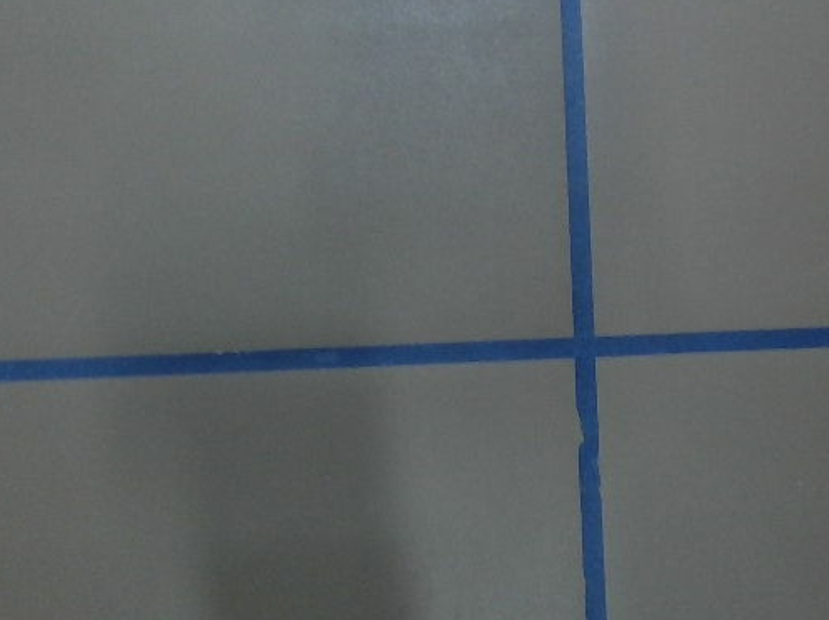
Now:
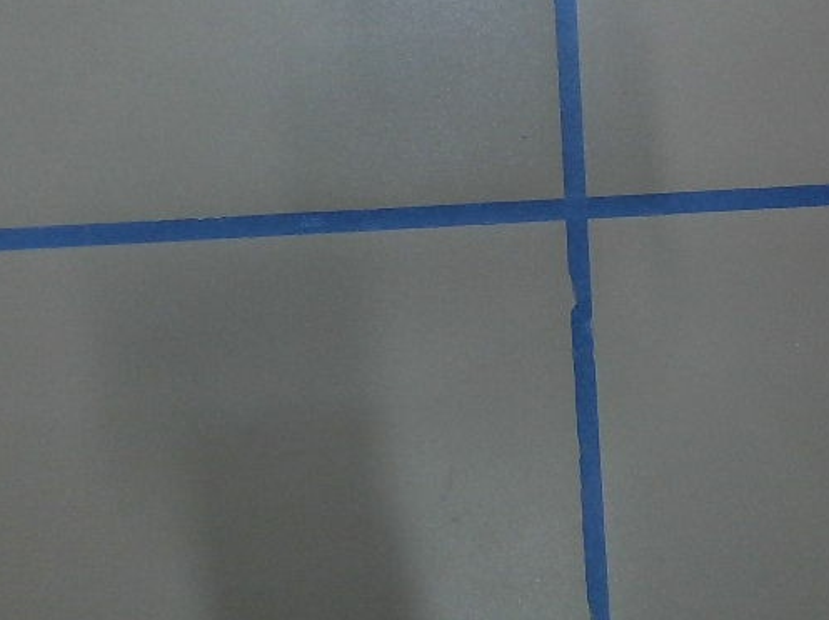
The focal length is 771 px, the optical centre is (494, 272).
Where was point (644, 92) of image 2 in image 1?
[652, 235]
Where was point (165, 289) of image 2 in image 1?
[183, 421]
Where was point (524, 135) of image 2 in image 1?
[535, 275]
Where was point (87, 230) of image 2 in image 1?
[109, 362]
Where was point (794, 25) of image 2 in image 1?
[797, 172]
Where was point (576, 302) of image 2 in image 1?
[583, 437]
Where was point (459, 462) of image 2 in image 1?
[467, 596]
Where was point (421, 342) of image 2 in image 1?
[431, 476]
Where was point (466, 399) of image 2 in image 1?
[474, 533]
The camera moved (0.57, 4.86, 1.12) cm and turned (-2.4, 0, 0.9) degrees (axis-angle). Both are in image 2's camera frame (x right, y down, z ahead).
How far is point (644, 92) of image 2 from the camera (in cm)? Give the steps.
In image 1: (652, 235)
Lens distortion: small
With the camera's turn undone = (652, 235) rotated by (2.4, 0, -0.9) degrees = (652, 200)
Shift in y = 200 − 92 = 108 px
Pixels from centre = 200 − 272 = -72 px
Depth = (focal length × move down − pixels from centre × move ahead) ÷ shift = (771 × 4.86 − (-72) × 1.12) ÷ 108 = (3747.06 − (-80.64)) ÷ 108 = 3827.7 ÷ 108 = 35.4 cm
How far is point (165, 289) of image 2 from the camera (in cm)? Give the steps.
In image 1: (183, 421)
Lens distortion: small
With the camera's turn undone = (183, 421) rotated by (2.4, 0, -0.9) degrees = (187, 393)
Shift in y = 393 − 289 = 104 px
Pixels from centre = 393 − 272 = 121 px
Depth = (focal length × move down − pixels from centre × move ahead) ÷ shift = (771 × 4.86 − 121 × 1.12) ÷ 104 = (3747.06 − 135.52) ÷ 104 = 3611.54 ÷ 104 = 34.7 cm
